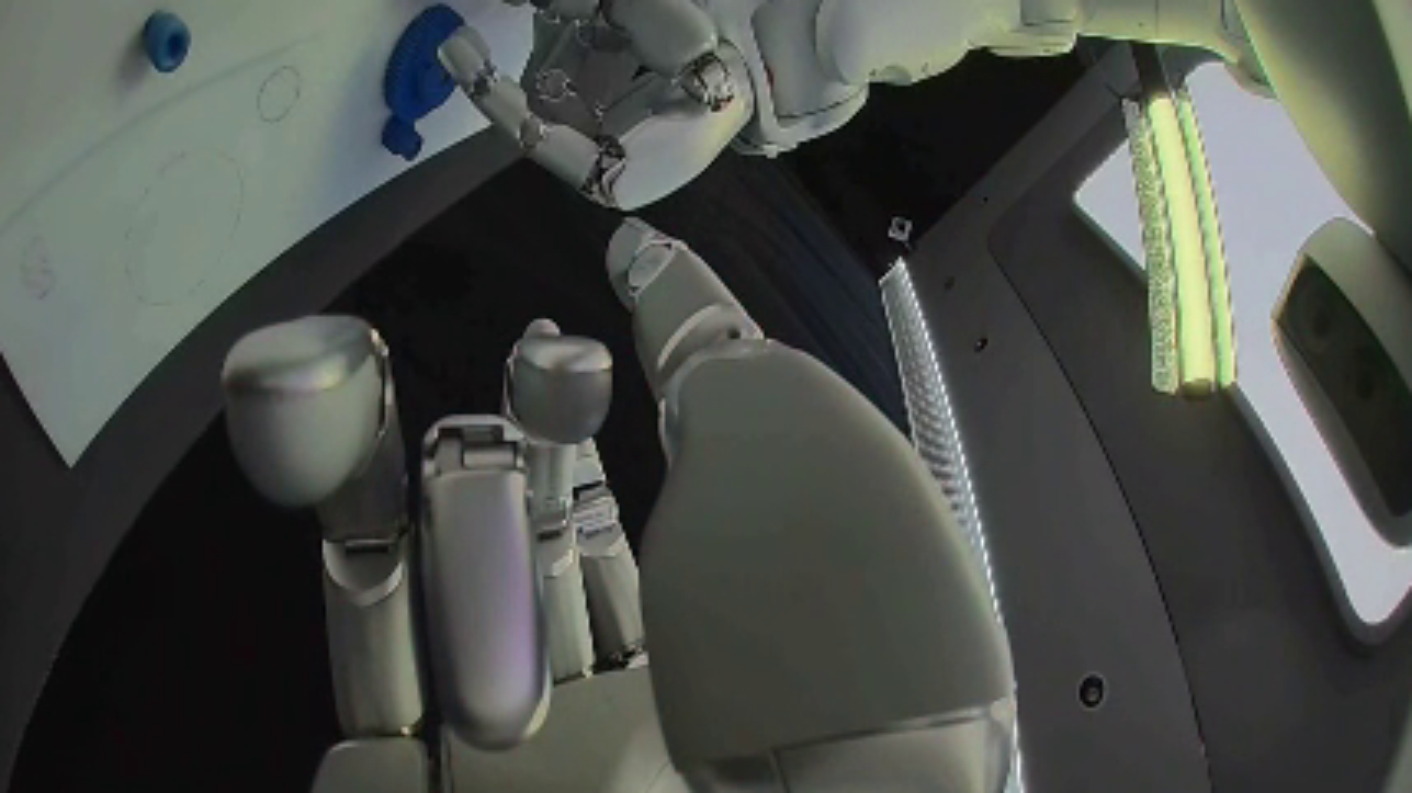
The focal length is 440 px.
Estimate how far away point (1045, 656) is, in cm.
104.2
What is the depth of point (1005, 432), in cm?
154.0
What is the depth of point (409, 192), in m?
0.32
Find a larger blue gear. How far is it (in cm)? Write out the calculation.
Pixel: (413, 87)
Edge pixels: (413, 121), (430, 7)
Size in the image = √((430 − 413)² + (121 − 7)²) = 115 px
True size ≈ 5.6 cm
Depth = focal length × true size / size in the image = 440 × 5.6 / 115 = 21.4 cm
